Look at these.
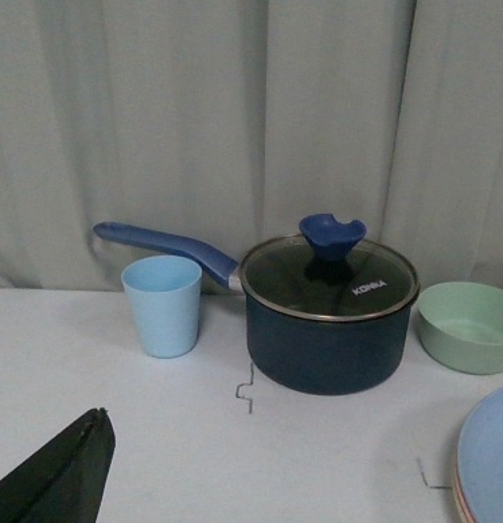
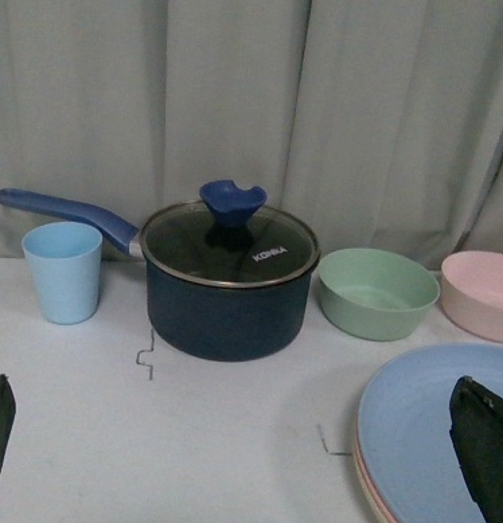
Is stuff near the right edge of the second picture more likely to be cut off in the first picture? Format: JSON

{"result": "yes"}

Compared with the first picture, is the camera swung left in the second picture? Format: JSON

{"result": "no"}

